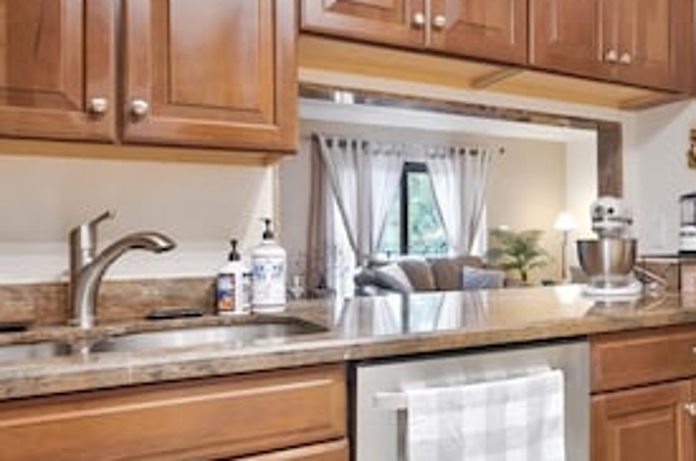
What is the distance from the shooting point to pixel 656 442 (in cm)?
167

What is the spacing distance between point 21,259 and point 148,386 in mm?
754

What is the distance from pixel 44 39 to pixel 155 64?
21 centimetres

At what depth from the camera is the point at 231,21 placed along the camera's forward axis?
1659 mm

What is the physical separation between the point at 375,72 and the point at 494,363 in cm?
109

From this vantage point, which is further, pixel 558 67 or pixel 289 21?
pixel 558 67

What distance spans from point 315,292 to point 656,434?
300cm

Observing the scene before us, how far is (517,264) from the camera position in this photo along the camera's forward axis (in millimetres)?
4258

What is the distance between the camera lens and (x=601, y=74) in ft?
6.89

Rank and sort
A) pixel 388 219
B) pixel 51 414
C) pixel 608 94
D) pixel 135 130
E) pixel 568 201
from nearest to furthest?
pixel 51 414 → pixel 135 130 → pixel 608 94 → pixel 568 201 → pixel 388 219

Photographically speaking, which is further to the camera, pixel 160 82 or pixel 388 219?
pixel 388 219

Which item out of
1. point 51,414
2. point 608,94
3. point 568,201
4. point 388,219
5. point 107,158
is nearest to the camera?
point 51,414

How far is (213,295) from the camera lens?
1.95m

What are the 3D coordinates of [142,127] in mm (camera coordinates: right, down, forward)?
(-438, -229, 1594)

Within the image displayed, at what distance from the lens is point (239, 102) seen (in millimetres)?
1666

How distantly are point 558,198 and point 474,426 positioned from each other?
2.62m

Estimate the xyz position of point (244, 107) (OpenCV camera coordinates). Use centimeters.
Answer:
(-23, -30, 167)

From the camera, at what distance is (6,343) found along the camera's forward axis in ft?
5.35

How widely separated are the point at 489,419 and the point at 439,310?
0.56 metres

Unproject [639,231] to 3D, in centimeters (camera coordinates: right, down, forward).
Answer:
(119, 1, 252)

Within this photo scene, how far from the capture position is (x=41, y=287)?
1807mm

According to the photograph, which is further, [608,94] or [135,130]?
[608,94]

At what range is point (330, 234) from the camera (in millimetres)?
5047
